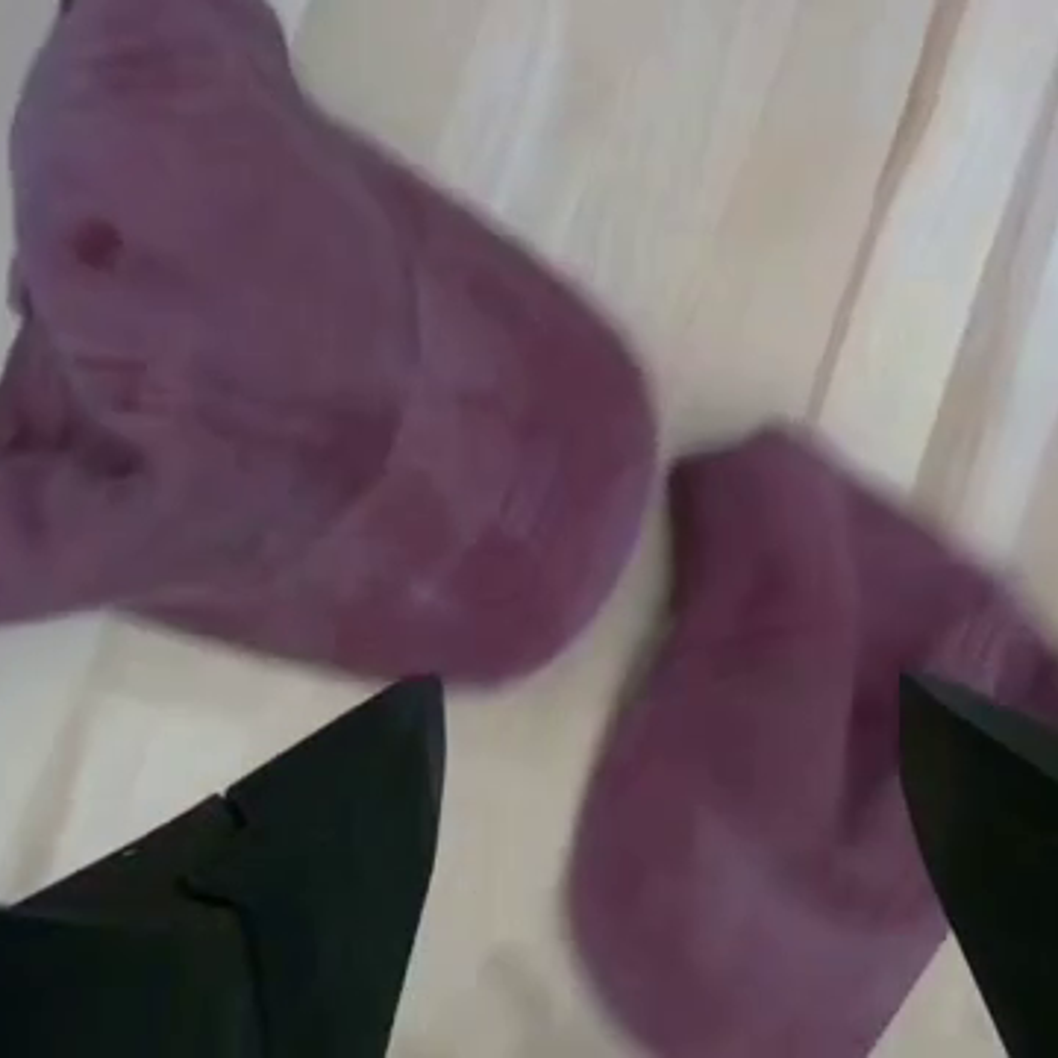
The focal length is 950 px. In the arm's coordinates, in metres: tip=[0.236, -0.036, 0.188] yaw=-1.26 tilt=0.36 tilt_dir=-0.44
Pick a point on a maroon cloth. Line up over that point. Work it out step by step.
Maroon cloth: pixel (756, 915)
Spot straight below the gripper: (475, 561)
Gap right in the image ~ 0.080 m
Gap up in the image ~ -0.107 m
Image right, in the arm's axes = (cos(yaw), sin(yaw)) = (cos(-1.26), sin(-1.26)) = (0.306, -0.952)
Image up, in the arm's axes = (-sin(yaw), cos(yaw)) = (0.952, 0.306)
Move = gap right * image right + gap up * image up = 0.080 * (0.306, -0.952) + (-0.107) * (0.952, 0.306) = (-0.077, -0.109) m
Target = tip + move = (0.236, -0.036) + (-0.077, -0.109) = (0.159, -0.145) m
Length of the move = sqrt((-0.077)**2 + (-0.109)**2) = 0.133 m
Lined up to begin with (within 0.02 m)? 0.133 >= 0.02, so no
